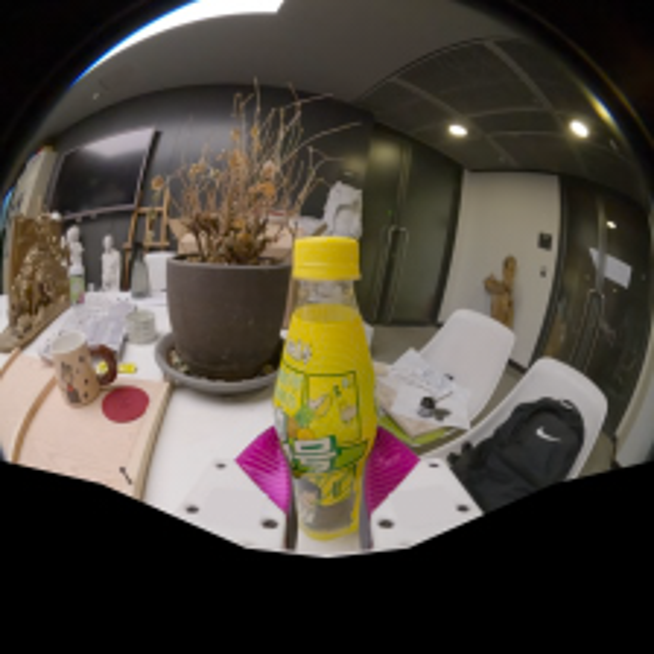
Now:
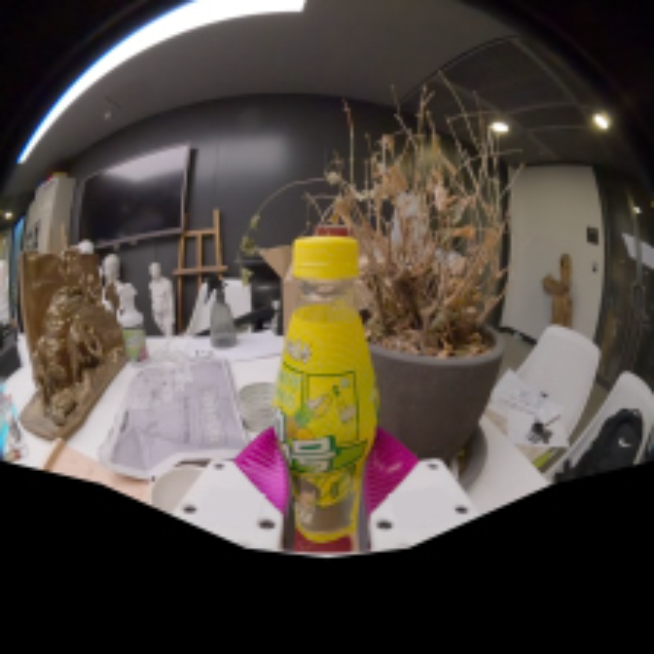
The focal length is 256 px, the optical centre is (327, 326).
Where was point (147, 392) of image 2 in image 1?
[76, 321]
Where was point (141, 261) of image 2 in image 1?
[98, 233]
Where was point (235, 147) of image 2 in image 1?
[193, 132]
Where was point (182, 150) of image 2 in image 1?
[148, 132]
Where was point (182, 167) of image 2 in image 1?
[145, 148]
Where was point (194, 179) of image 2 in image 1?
[153, 160]
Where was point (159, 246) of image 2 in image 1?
[114, 221]
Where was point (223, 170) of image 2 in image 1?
[179, 153]
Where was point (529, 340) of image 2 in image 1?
hidden
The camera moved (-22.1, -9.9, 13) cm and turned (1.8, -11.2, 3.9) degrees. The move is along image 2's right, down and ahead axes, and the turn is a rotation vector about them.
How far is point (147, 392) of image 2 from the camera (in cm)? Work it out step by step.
Match in image 1: (76, 321)
Lens distortion: too large to triangulate
Depth by eye ≈ 44.6 cm
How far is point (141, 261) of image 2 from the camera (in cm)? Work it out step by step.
Match in image 1: (98, 233)
Lens distortion: too large to triangulate
Depth by eye ≈ 195.1 cm
